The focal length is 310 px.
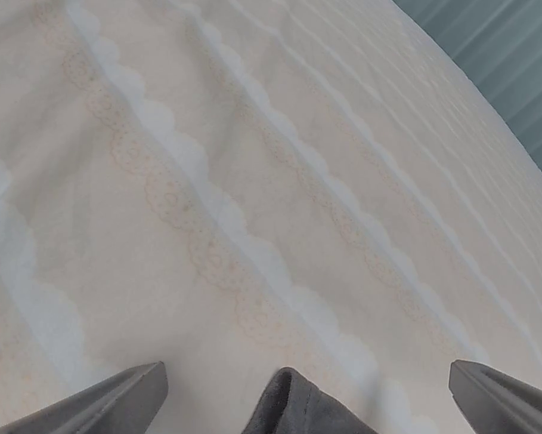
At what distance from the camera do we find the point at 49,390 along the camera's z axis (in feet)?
0.234

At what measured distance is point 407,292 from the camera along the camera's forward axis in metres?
0.161

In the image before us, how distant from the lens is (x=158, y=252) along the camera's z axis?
0.109 meters

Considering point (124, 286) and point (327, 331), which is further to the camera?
point (327, 331)

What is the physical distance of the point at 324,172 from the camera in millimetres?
179

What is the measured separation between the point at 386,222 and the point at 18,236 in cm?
18.2

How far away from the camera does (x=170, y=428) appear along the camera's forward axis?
81 millimetres

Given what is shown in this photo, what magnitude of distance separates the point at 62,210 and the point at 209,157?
0.220 feet

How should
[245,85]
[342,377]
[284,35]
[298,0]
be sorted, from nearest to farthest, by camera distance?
[342,377], [245,85], [284,35], [298,0]

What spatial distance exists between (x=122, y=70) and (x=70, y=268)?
0.104m

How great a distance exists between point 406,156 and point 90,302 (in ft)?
0.814

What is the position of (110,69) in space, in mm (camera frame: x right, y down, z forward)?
(-82, -73, 139)

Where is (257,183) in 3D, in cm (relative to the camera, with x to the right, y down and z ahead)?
(-0.7, -1.6, 14.9)

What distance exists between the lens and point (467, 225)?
24.7cm

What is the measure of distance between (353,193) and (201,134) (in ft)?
0.309

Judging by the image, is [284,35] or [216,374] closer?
[216,374]

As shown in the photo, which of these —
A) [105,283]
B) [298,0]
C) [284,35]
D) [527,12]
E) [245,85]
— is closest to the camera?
[105,283]

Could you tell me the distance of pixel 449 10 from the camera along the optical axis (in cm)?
106.8

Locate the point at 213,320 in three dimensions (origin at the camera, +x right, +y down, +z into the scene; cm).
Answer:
(-2.1, 3.6, 10.6)

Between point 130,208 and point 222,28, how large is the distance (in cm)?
16.6

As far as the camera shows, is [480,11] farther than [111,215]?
Yes

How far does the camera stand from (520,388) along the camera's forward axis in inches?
2.31

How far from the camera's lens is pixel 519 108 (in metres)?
1.051
